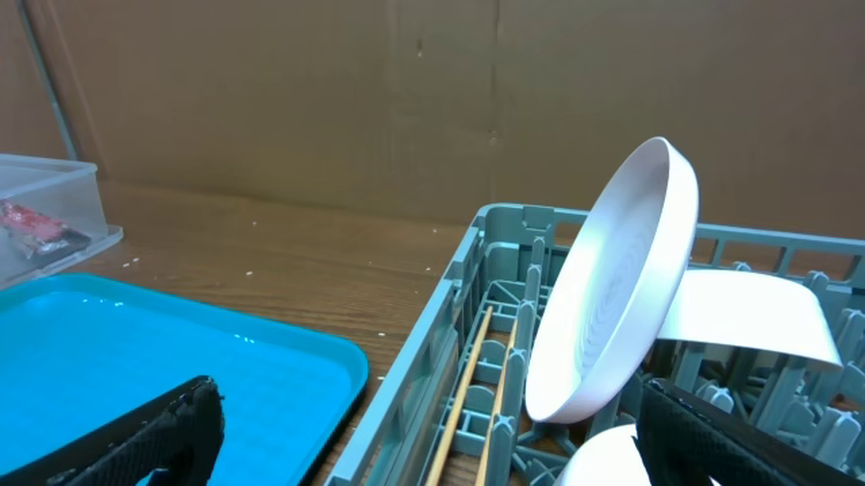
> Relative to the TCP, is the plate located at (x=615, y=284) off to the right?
yes
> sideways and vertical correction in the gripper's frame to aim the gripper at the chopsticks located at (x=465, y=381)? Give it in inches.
1.0 in to the right, then 6.2 in down
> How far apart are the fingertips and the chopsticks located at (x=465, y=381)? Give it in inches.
~9.5 in
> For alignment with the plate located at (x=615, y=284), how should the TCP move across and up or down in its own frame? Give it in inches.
4.8 in to the right, then 3.0 in down
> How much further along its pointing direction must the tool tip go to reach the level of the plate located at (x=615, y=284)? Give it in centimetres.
~18.1 cm
